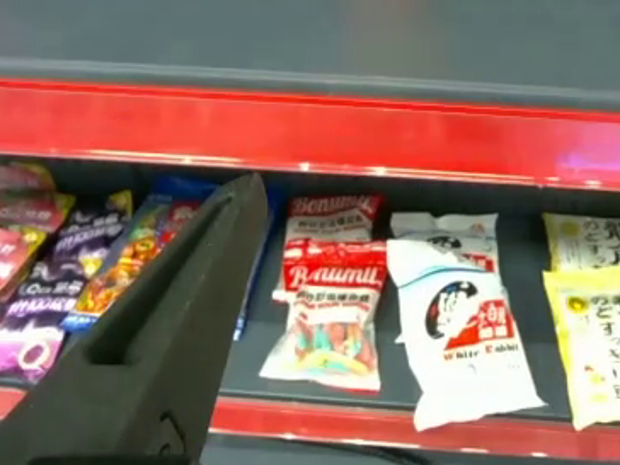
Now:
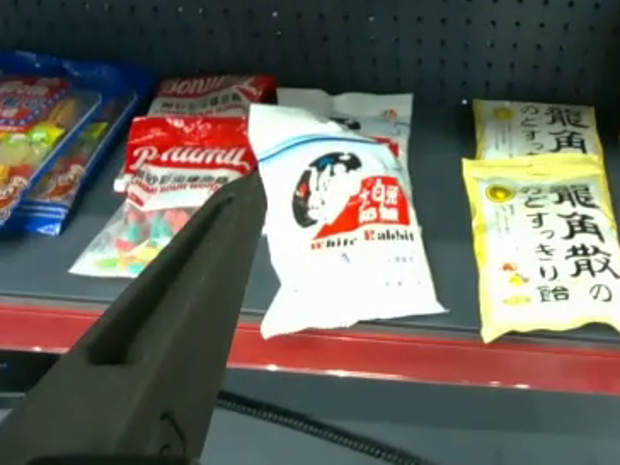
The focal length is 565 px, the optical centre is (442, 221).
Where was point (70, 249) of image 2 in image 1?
[256, 355]
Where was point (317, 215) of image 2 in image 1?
[444, 330]
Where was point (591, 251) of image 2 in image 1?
out of view
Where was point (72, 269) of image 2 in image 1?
[262, 373]
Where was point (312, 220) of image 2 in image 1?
[440, 333]
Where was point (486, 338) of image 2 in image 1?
[577, 427]
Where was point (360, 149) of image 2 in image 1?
[475, 278]
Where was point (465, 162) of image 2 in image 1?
[545, 274]
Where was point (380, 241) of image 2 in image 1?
[497, 352]
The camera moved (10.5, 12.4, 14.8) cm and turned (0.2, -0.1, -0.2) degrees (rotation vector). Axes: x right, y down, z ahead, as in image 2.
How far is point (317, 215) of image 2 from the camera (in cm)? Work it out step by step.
Same point in image 1: (444, 330)
Lens distortion: small
Without the rotation = (444, 330) rotated by (-0.2, 0.1, 0.2) degrees = (445, 332)
Shift in x = 445 − 317 = 128 px
Pixels from centre = 445 − 442 = 3 px
Depth = (focal length × move right − pixels from centre × move ahead) / shift = (565 × 10.5 − 3 × 14.8) / 128 = (5932.5 − 44.4) / 128 = 5888.1 / 128 = 46.0 cm
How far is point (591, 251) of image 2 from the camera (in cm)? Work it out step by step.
Same point in image 1: out of view, so can't triangulate
Depth ≈ 46.8 cm
